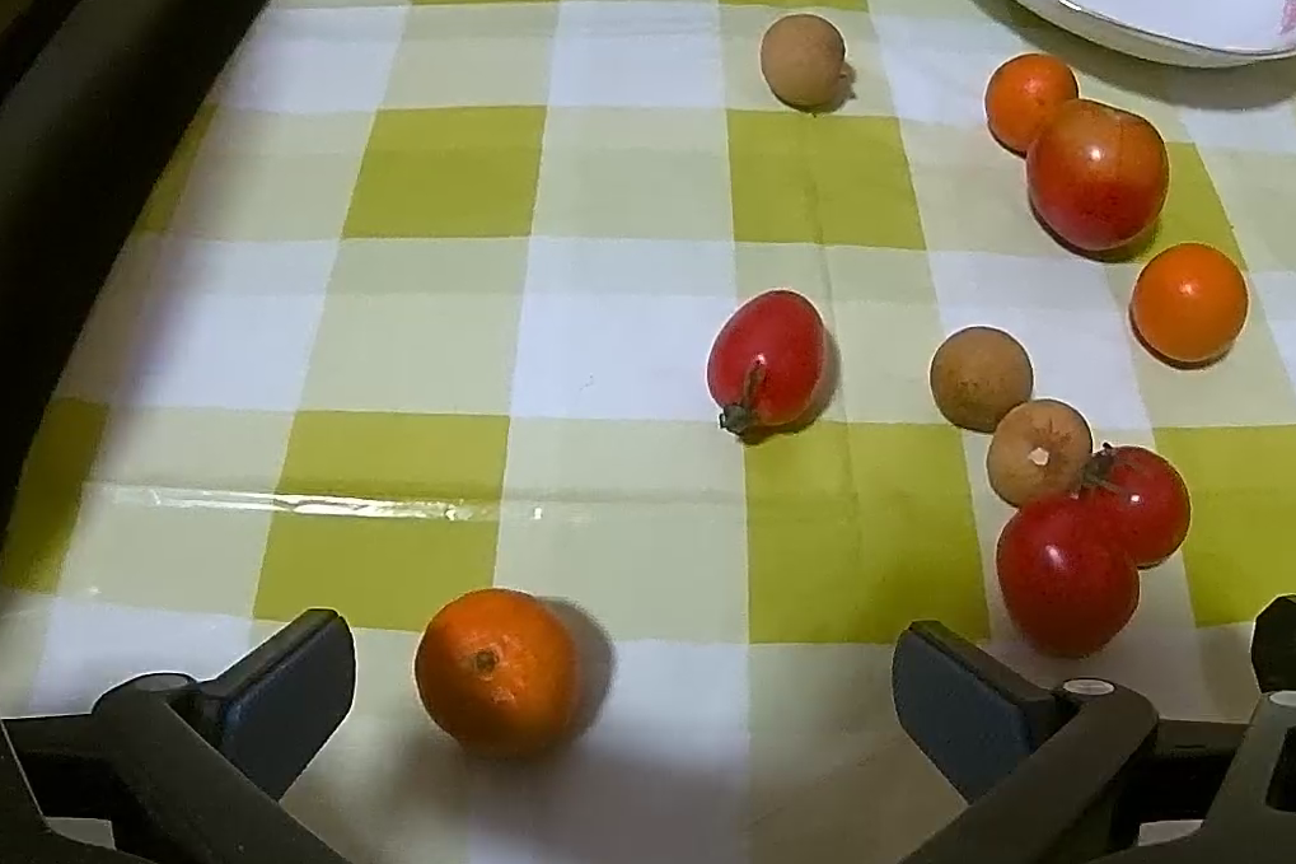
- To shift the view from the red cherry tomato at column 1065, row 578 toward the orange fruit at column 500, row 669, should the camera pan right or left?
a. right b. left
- b
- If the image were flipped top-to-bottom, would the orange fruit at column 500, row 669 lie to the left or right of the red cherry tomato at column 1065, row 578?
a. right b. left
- b
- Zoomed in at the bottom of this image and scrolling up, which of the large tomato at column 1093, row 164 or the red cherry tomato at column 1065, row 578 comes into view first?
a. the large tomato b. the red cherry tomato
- b
